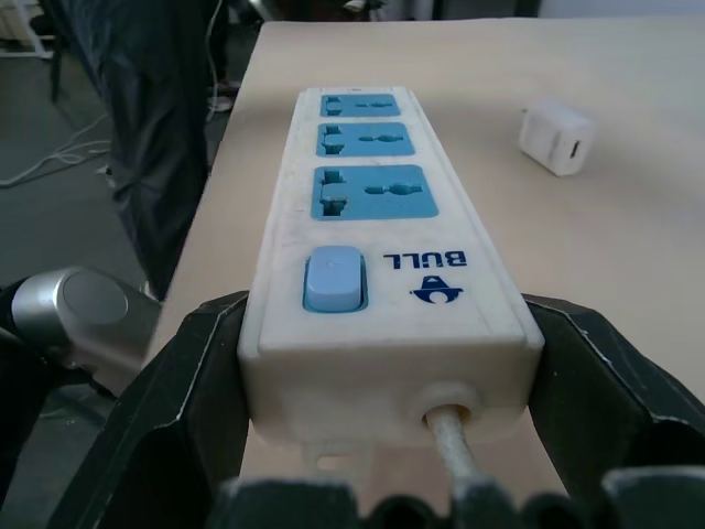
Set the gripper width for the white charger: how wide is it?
49 millimetres.
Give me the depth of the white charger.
282 millimetres.
